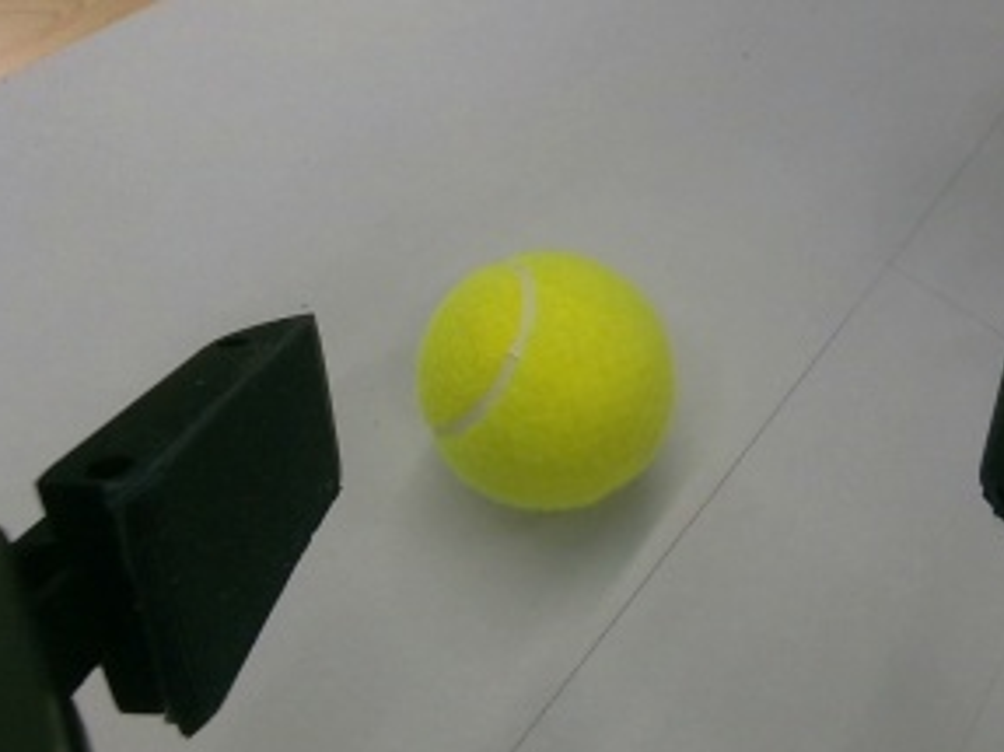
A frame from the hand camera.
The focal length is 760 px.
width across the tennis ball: 6.3 cm
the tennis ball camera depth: 17.0 cm
